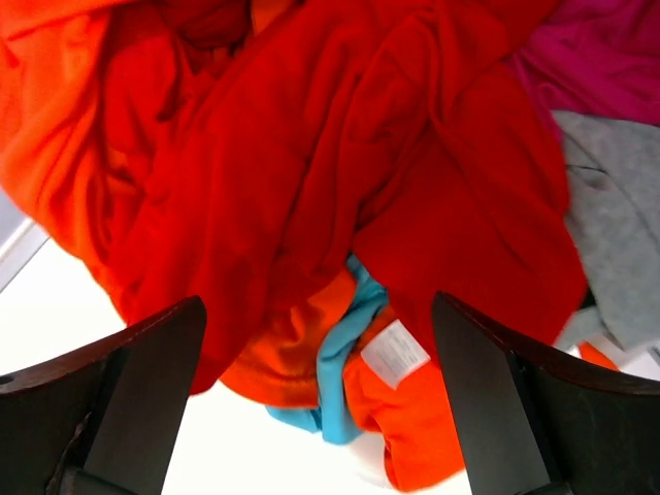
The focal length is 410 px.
In a top-bottom mirrored copy of this photo, which side shows the grey shirt at x=619, y=228, left or right?
right
To centre the magenta shirt at x=608, y=53 in the photo, should the magenta shirt at x=608, y=53 be slid right or left, as seen from the camera?
left
